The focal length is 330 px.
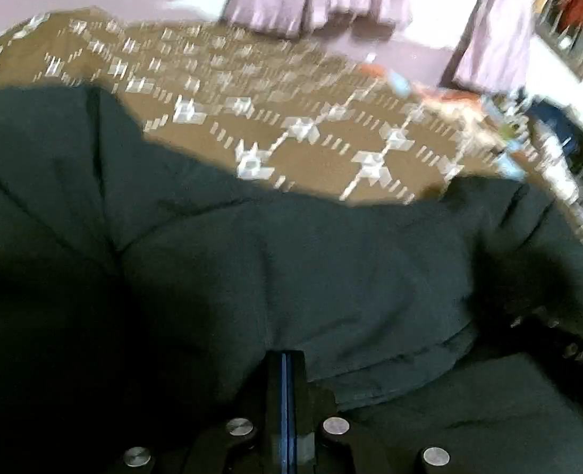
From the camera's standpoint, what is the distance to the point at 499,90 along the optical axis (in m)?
0.908

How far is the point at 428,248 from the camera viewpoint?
180 millimetres

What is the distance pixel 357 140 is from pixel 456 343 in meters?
0.205

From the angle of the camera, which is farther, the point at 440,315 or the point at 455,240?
the point at 455,240

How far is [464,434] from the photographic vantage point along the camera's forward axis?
0.363ft

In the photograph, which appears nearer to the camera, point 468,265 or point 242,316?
point 242,316

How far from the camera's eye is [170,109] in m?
0.246

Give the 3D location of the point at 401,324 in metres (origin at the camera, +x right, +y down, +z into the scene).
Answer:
(0.052, 0.040, 0.143)

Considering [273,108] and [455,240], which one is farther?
[273,108]

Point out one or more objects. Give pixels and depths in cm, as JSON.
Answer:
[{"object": "dark padded jacket", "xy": [224, 265], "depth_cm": 11.3}, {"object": "bed", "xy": [304, 143], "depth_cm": 27.5}]

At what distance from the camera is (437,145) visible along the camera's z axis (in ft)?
1.066

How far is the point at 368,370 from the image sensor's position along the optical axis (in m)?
0.132

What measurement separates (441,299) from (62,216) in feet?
0.602

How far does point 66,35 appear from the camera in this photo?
343mm

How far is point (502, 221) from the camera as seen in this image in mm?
224

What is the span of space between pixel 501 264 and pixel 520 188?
98 millimetres

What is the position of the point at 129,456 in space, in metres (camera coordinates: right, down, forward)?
(-0.039, 0.051, 0.058)

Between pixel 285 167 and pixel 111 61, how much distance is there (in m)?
0.335
